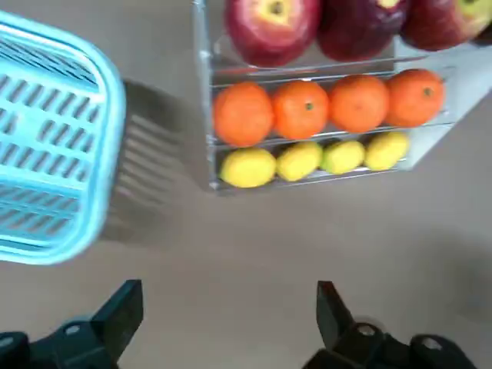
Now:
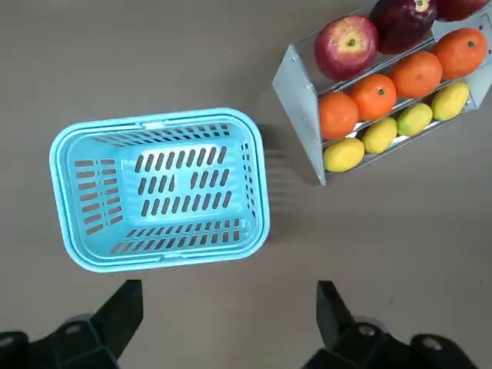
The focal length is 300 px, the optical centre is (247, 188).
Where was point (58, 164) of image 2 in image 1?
out of view
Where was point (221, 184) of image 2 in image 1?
[84, 149]
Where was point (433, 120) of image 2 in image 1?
[362, 165]
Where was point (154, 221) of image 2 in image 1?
out of view
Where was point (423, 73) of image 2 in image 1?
[365, 104]
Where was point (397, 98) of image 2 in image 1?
[327, 122]
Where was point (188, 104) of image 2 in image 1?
[69, 23]
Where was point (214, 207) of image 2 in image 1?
[64, 175]
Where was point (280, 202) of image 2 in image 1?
[152, 197]
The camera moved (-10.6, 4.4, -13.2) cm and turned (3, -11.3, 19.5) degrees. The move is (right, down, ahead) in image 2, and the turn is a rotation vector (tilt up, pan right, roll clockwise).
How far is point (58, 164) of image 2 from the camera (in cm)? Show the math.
Same point in image 1: out of view, so can't triangulate
Estimated depth: about 44.6 cm
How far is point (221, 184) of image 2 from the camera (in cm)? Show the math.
Same point in image 1: (84, 149)
Lens distortion: small
Corrected for the turn = (84, 149) rotated by (-3, 11.3, -19.5) degrees = (152, 210)
Parallax in x = 152 - 221 = -69 px
Pixels from centre = 152 - 247 = -95 px
Depth = (focal length * move right - pixels from centre * move ahead) / parallax = (300 * (-10.6) - (-95) * (-13.2)) / (-69) = (-3180 - 1254) / (-69) = -4434 / (-69) = 64.3 cm
